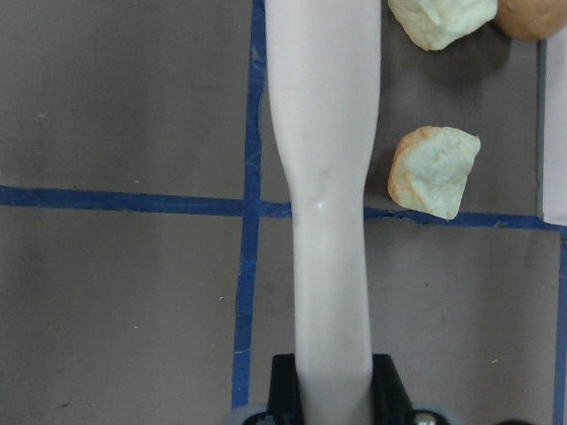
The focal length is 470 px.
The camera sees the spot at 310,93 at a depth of one hundred forty millimetres.
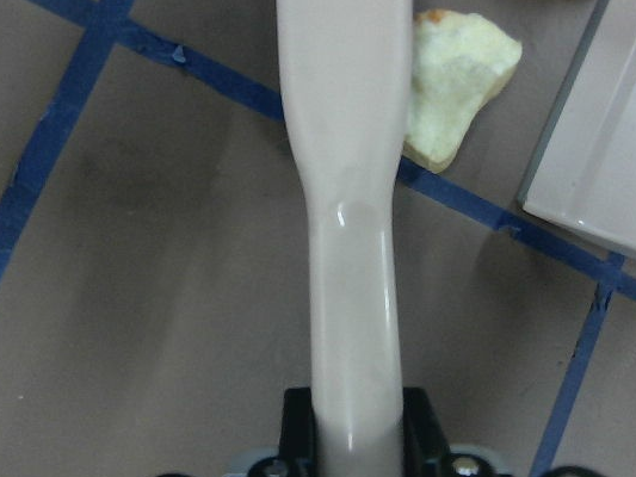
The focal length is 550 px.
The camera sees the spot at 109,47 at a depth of one hundred eighty-seven millimetres.
